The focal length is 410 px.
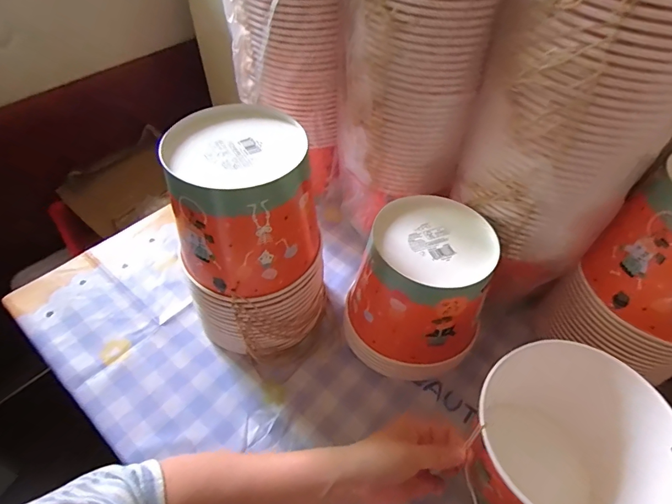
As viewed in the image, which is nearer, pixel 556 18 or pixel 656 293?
pixel 556 18

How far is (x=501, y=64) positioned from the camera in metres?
0.374

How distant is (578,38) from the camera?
302mm

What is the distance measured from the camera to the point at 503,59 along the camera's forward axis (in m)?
0.369

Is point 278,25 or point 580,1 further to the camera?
point 278,25

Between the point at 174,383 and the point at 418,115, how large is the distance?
16.54 inches

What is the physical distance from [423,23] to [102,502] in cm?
47.6

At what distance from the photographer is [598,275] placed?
0.438m

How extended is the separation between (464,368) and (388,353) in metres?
0.112

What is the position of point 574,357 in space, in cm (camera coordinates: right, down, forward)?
(25.0, 11.0, 42.6)

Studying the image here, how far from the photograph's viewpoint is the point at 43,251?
3.649 feet

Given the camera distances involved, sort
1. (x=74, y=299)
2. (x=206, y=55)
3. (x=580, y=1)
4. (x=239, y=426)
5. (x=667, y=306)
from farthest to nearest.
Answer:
(x=206, y=55) → (x=74, y=299) → (x=239, y=426) → (x=667, y=306) → (x=580, y=1)

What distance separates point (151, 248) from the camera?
2.045ft

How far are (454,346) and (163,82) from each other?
1010 millimetres

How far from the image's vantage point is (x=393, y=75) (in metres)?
0.417

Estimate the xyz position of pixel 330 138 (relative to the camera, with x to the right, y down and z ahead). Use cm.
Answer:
(-0.8, -16.0, 57.4)

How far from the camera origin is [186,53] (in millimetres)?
1061

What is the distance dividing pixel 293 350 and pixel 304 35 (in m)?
0.379

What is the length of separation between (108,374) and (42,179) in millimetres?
847

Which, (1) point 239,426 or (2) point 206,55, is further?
(2) point 206,55

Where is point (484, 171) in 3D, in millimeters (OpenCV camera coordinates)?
(158, -85, 431)

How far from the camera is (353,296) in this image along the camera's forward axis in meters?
0.491

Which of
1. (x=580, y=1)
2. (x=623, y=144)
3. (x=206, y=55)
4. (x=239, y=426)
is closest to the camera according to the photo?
(x=580, y=1)
